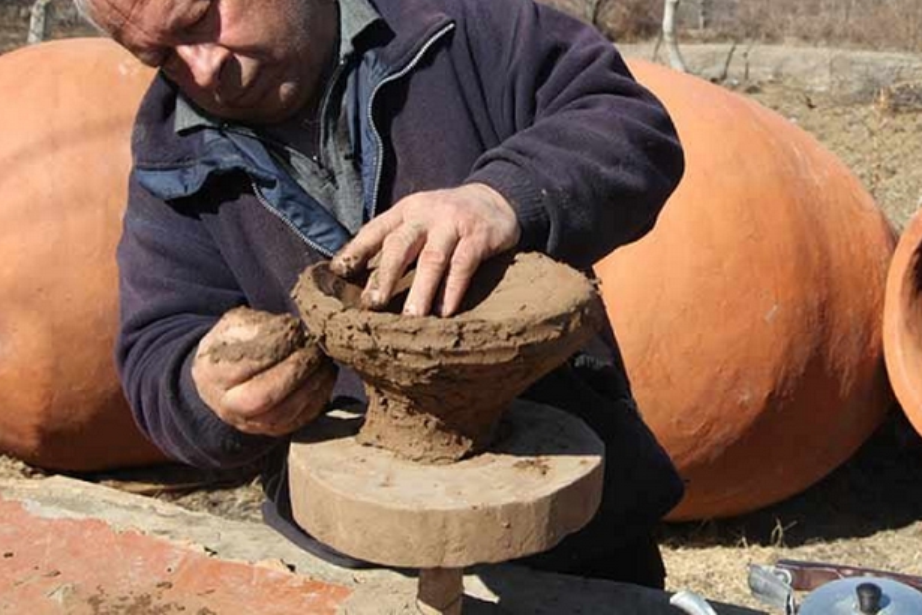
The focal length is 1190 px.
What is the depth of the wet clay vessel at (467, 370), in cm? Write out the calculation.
Opposite edges: (301, 320), (604, 306)
Actual size: about 37.1 cm
Apparent size = sqrt((604 - 301)^2 + (320 - 306)^2) = 303 px
Depth = focal length * actual size / apparent size = 1190 * 37.1 / 303 = 145.7 cm
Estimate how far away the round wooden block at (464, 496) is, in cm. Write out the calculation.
Opposite edges: (289, 498), (603, 478)
Actual size: about 38.0 cm
Apparent size = sqrt((603 - 289)^2 + (498 - 478)^2) = 315 px
Depth = focal length * actual size / apparent size = 1190 * 38.0 / 315 = 143.6 cm
